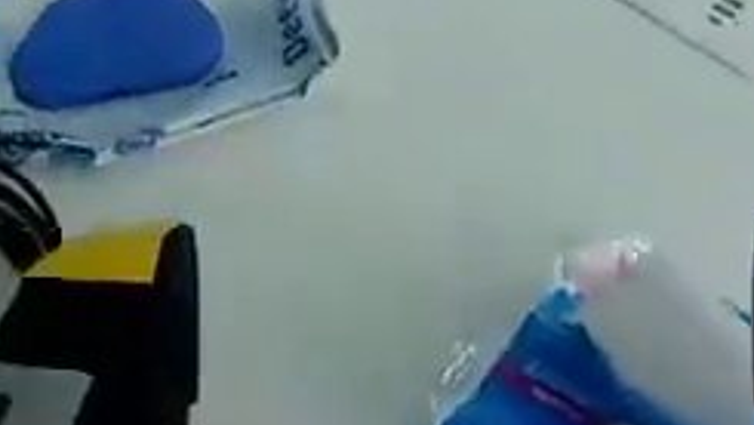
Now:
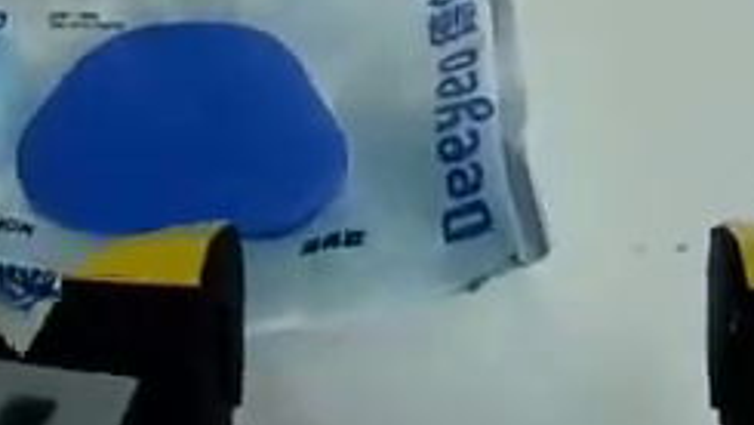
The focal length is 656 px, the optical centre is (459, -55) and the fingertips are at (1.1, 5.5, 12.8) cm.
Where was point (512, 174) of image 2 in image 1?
[318, 19]
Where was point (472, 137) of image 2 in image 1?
[294, 5]
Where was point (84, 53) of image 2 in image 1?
[46, 6]
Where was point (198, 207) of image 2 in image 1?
[136, 75]
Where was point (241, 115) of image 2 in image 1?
[154, 25]
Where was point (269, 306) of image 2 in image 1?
[184, 116]
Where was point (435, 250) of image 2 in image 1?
[279, 71]
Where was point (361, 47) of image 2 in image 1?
out of view
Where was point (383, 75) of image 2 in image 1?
out of view
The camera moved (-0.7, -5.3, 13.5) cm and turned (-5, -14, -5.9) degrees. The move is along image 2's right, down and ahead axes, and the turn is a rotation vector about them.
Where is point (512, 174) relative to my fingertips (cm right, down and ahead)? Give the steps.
Same point in image 1: (318, 19)
Lens distortion: small
Without the rotation = (318, 19) rotated by (5, 14, 5.9) degrees = (477, -46)
Parallax in y = -46 - 174 = -220 px
Pixels from centre = -46 - (-55) = 9 px
Depth = (focal length * move down - pixels from centre * move ahead) / parallax = (656 * (-5.3) - 9 * 13.5) / (-220) = (-3476.8 - 121.5) / (-220) = -3598.3 / (-220) = 16.4 cm
Right of the camera: about 1.4 cm
Down from the camera: about 6.0 cm
From the fingertips = (right, down, depth) - fingertips = (1.4, 6.0, 16.4) - (1.1, 5.5, 12.8) = (0.3, 0.5, 3.6) cm
Between the fingers? no
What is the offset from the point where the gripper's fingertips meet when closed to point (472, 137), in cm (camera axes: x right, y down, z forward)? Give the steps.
Same point in image 1: (294, 5)
Lens distortion: small
Without the rotation = (294, 5) rotated by (5, 14, 5.9) degrees = (456, -62)
Parallax in y = -62 - 137 = -199 px
Pixels from centre = -62 - (-55) = -7 px
Depth = (focal length * move down - pixels from centre * move ahead) / parallax = (656 * (-5.3) - (-7) * 13.5) / (-199) = (-3476.8 - (-94.5)) / (-199) = -3382.3 / (-199) = 17.0 cm
Right of the camera = (x - centre x) * depth / focal length = (472 - 459) * 17.0 / 656 = 0.3 cm
Down from the camera = (y - centre y) * depth / focal length = (137 - (-55)) * 17.0 / 656 = 5.0 cm
From the fingertips = (right, down, depth) - fingertips = (0.3, 5.0, 17.0) - (1.1, 5.5, 12.8) = (-0.8, -0.5, 4.2) cm
Between the fingers? no
